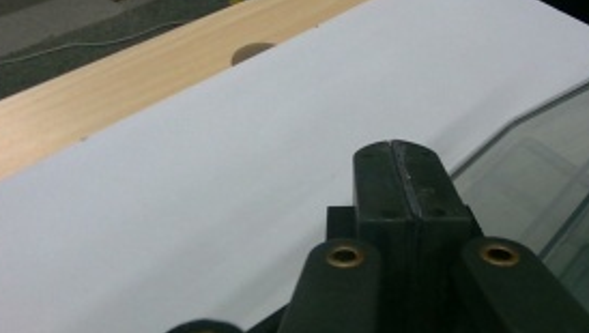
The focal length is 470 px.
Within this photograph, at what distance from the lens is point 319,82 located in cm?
35.0

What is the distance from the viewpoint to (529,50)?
371 millimetres

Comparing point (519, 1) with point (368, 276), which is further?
point (519, 1)

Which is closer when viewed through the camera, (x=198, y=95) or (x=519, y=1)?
(x=198, y=95)

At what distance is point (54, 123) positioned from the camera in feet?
1.169

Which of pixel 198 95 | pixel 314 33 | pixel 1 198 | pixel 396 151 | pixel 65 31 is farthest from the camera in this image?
pixel 65 31

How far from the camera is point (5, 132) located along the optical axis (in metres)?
0.352

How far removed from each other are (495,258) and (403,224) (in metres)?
0.016

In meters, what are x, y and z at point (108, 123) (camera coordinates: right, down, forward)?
(-0.133, -0.032, 0.356)

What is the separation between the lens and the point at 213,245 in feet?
0.872

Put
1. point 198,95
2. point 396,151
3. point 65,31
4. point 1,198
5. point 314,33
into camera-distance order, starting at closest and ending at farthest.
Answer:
point 396,151, point 1,198, point 198,95, point 314,33, point 65,31

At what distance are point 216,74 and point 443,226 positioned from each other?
0.337 metres

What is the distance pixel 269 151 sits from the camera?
0.309 m

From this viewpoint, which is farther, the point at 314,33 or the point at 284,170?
the point at 314,33

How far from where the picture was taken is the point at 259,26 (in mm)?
431

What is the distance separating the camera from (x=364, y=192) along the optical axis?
0.088 metres

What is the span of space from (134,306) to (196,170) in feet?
0.288

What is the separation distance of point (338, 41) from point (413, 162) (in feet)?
0.979

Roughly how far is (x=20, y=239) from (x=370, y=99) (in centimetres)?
23.1

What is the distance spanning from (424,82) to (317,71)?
0.274 feet

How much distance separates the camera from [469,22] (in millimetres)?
397

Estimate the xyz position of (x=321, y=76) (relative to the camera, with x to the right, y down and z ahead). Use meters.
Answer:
(0.021, -0.069, 0.355)

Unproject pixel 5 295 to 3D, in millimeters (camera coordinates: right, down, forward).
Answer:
(-142, 64, 251)
